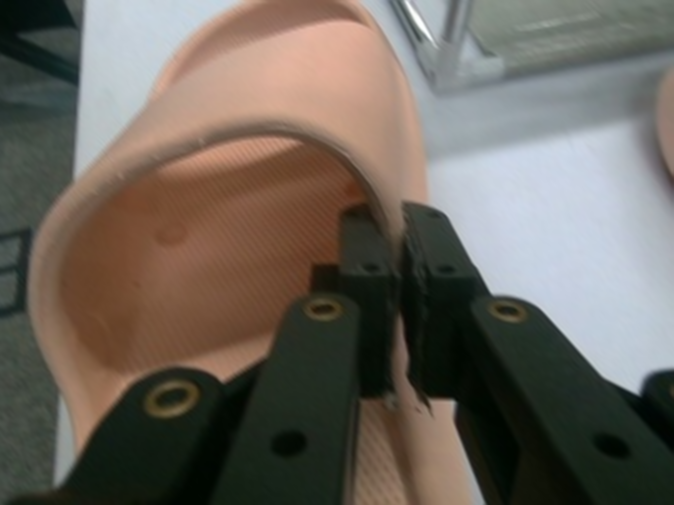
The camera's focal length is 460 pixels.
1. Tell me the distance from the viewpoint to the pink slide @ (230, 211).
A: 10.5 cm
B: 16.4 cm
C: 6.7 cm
B: 16.4 cm
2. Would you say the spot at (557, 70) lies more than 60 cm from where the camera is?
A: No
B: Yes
A: No
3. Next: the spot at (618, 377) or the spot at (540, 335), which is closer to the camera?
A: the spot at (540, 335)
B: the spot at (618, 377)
A: the spot at (540, 335)
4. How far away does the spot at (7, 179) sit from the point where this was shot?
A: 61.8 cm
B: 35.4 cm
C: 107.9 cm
C: 107.9 cm
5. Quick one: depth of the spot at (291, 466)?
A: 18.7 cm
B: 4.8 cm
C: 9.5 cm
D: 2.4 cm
B: 4.8 cm
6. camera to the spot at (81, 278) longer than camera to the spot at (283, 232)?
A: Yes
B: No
B: No
